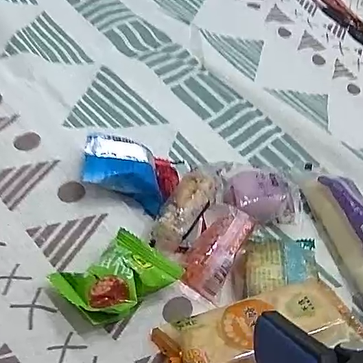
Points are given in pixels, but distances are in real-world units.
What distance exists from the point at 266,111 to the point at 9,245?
239 mm

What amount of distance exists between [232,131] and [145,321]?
181 mm

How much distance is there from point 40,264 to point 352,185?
22.6 centimetres

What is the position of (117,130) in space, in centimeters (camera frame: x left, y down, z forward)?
(4.4, -3.5, 34.8)

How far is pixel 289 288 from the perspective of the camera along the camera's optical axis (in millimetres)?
251

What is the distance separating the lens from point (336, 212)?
332mm

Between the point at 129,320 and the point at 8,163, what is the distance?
0.387 ft

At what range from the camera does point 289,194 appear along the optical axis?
326mm

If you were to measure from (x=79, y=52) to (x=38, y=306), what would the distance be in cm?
22.1

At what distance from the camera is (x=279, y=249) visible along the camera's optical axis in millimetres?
298

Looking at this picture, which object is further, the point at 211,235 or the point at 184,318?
the point at 211,235

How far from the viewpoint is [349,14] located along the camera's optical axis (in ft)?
1.951

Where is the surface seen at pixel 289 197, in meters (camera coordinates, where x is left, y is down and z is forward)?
(-0.070, 0.010, 0.325)

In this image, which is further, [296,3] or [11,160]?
[296,3]

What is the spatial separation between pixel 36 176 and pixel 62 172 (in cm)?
1.6

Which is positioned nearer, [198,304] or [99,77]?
[198,304]

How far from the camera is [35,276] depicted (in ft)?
0.822

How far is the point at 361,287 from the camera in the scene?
0.998ft

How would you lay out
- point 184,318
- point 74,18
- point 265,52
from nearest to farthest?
point 184,318 < point 74,18 < point 265,52

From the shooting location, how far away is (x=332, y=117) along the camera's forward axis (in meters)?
0.437

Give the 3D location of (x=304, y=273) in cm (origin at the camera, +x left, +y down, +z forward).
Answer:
(-7.2, 5.2, 28.6)

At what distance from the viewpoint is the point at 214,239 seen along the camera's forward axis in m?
0.276

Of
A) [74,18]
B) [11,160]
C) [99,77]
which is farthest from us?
[74,18]
